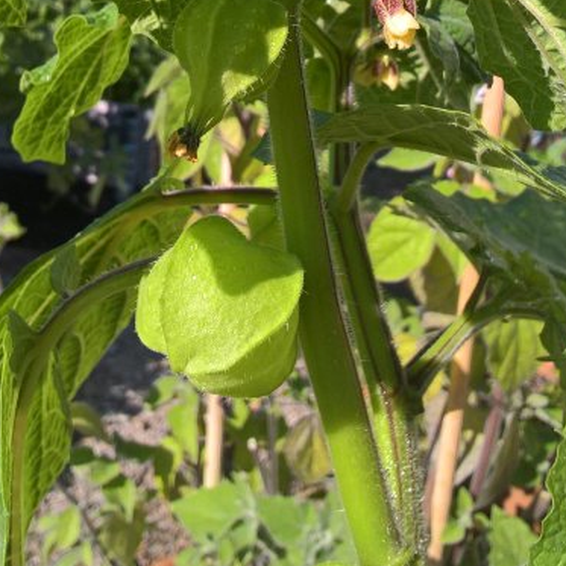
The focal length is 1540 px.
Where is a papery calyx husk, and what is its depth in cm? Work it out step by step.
Location: (223, 310)
Opposite edges: (179, 238), (272, 390)
Size in pixels = √((272 − 179)² + (390 − 238)²) = 178 px
Physical size ≈ 3.6 cm
Depth = focal length × physical size / size in pixels = 1540 × 3.6 / 178 = 31.1 cm
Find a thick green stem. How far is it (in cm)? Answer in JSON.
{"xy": [328, 323], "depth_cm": 33.9}
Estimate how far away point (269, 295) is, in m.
0.315
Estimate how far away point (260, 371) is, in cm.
31.7
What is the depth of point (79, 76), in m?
0.462
